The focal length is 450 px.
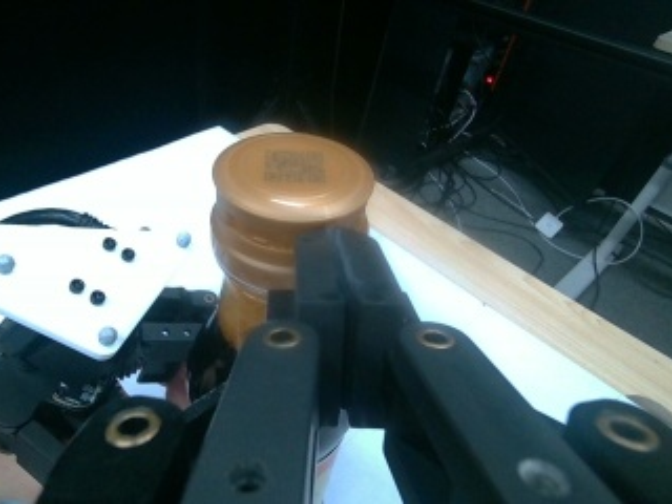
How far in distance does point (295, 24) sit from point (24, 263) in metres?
1.310

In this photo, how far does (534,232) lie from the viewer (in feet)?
5.609

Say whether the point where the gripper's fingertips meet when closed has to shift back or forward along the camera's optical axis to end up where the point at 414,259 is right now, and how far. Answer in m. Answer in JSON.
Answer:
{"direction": "forward", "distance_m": 0.343}

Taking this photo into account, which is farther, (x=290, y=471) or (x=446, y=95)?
(x=446, y=95)

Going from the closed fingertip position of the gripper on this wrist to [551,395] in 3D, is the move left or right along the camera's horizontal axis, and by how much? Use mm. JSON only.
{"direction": "right", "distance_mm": 166}

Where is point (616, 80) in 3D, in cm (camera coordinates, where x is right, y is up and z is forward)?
(85.6, 52.7, 147.4)

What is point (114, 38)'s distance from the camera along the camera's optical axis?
2.587 feet

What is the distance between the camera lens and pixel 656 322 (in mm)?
1451

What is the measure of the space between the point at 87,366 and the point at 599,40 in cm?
102.6

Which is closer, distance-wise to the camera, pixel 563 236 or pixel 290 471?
pixel 290 471

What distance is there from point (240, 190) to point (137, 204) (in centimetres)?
40.9

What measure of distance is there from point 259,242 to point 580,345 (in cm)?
42.1

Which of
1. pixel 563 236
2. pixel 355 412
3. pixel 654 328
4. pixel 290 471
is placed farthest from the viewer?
pixel 563 236

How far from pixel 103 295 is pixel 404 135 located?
1551 millimetres

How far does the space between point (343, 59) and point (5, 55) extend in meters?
0.945

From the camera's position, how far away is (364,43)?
4.439 ft

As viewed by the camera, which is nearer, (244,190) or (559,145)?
(244,190)

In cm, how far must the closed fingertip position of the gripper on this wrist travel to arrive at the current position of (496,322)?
33.6

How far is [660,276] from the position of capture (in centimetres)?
162.4

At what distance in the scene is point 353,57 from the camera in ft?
4.536

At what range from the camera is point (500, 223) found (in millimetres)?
1715

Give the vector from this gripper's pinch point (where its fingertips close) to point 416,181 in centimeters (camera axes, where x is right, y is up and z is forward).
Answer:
(30.9, 27.6, 167.9)

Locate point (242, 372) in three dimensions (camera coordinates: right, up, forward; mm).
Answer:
(-13, -17, 62)

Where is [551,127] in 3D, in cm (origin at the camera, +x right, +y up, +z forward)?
(77.6, 45.5, 172.3)

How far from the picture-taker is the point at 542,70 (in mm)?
1703

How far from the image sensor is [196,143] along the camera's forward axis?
55.3 centimetres

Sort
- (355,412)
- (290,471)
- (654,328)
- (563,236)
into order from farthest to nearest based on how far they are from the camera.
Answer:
(563,236) > (654,328) > (355,412) > (290,471)
